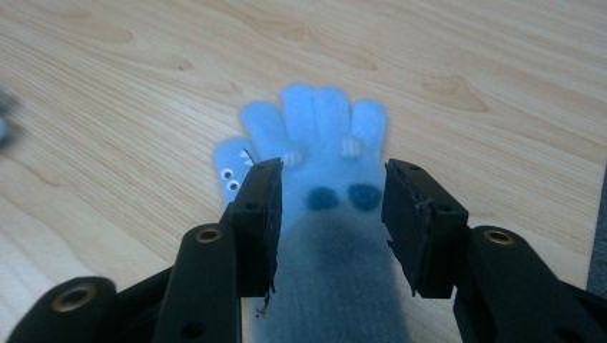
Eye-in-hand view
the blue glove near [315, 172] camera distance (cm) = 14.0
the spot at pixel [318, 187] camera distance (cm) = 13.5
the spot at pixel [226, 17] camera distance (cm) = 20.8
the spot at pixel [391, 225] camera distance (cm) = 10.6
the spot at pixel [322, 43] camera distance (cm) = 19.6
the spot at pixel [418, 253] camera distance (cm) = 7.8
